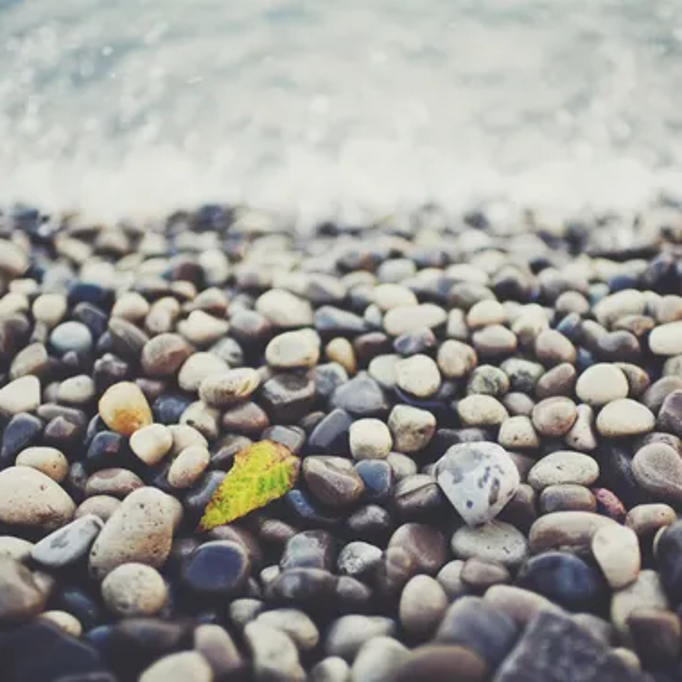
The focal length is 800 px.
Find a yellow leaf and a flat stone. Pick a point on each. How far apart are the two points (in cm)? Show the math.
Yellow leaf: pixel (252, 483), depth ≈ 39.9 cm
Flat stone: pixel (478, 480), depth ≈ 37.7 cm
Offset in the image plane ≈ 11.0 cm
Depth offset = 39.9 − 37.7 = 2.2 cm
Total distance = √(offset in the image plane² + depth offset²) = √(11.0² + 2.2²) = 11.2 cm
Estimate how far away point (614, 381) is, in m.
0.440
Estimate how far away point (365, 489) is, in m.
0.400
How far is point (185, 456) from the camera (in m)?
0.403
